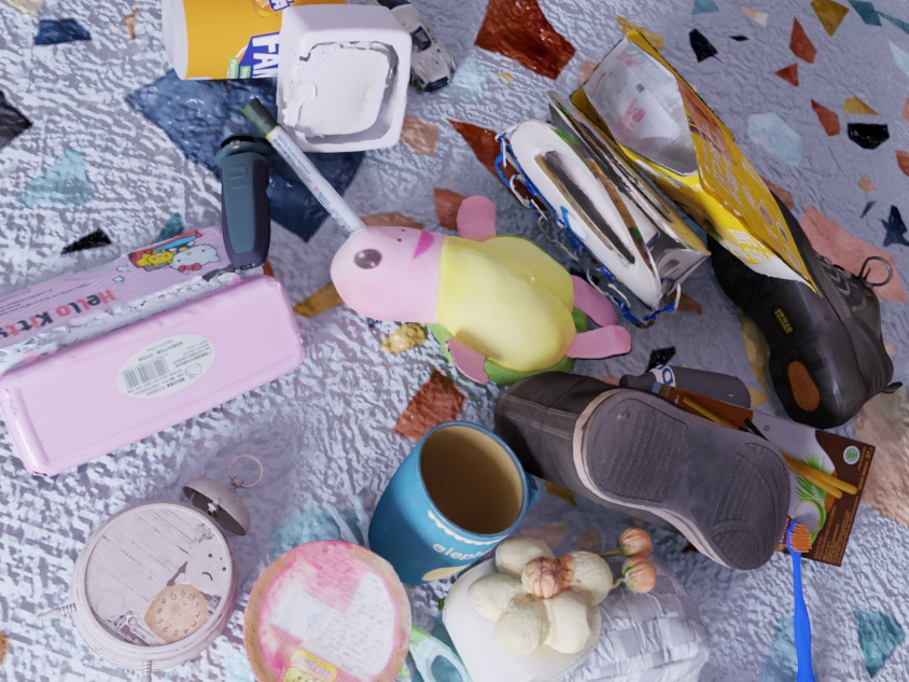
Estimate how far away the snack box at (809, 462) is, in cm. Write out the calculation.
Edges: (651, 388), (873, 455)
Physical size across the view ≈ 18.4 cm
Size in the image = √((873 − 651)² + (455 − 388)²) = 232 px
Focal length ≈ 990 px
Distance = focal length × physical size ÷ size in the image = 990 × 18.4 ÷ 232 = 78.5 cm
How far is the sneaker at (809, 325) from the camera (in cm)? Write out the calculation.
Edges: (772, 195), (875, 396)
Physical size across the view ≈ 20.2 cm
Size in the image = √((875 − 772)² + (396 − 195)²) = 226 px
Distance = focal length × physical size ÷ size in the image = 990 × 20.2 ÷ 226 = 88.5 cm
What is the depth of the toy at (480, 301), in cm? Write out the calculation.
Edges: (332, 263), (629, 350)
Physical size across the view ≈ 23.9 cm
Size in the image = √((629 − 332)² + (350 − 263)²) = 309 px
Distance = focal length × physical size ÷ size in the image = 990 × 23.9 ÷ 309 = 76.6 cm
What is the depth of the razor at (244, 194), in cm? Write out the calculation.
Edges: (245, 135), (240, 270)
Physical size across the view ≈ 10.0 cm
Size in the image = √((245 − 240)² + (270 − 135)²) = 135 px
Distance = focal length × physical size ÷ size in the image = 990 × 10.0 ÷ 135 = 73.3 cm
